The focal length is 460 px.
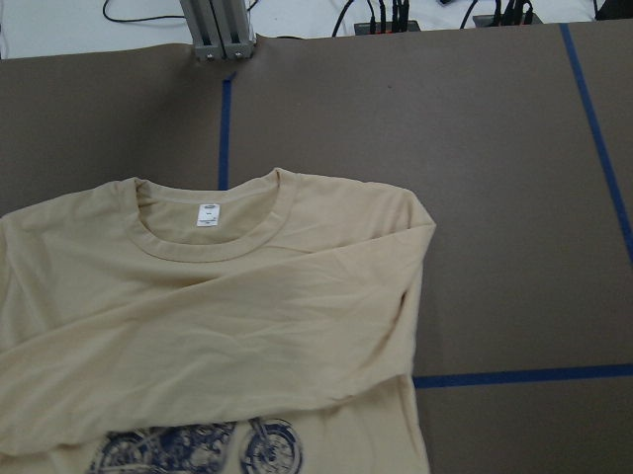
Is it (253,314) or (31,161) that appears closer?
(253,314)

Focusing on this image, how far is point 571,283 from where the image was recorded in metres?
0.43

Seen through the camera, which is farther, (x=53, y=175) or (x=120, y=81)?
(x=120, y=81)

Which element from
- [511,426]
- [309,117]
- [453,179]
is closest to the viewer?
[511,426]

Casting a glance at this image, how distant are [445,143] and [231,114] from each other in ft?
0.78

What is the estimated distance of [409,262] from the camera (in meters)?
0.43

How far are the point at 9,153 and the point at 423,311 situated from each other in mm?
470

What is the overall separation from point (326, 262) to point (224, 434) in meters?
0.17

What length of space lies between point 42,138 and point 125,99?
0.326 feet

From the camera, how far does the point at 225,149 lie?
492 millimetres

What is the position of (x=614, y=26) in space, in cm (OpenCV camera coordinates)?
(35.5, -25.1, 54.3)

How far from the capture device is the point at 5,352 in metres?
0.41

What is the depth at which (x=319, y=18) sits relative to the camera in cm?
70.3

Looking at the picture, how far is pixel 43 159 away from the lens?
49.5 centimetres

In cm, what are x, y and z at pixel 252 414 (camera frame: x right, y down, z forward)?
(-5.5, 15.1, 38.7)

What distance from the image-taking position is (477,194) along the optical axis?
0.47m

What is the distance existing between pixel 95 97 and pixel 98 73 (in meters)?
0.04

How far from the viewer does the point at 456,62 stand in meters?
0.53

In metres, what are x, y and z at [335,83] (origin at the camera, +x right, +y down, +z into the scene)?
(0.021, -0.174, 0.523)

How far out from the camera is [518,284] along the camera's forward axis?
42.8cm

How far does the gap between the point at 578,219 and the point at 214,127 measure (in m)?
0.39

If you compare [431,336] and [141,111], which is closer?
[431,336]

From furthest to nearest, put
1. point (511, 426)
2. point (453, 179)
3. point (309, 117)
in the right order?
1. point (309, 117)
2. point (453, 179)
3. point (511, 426)
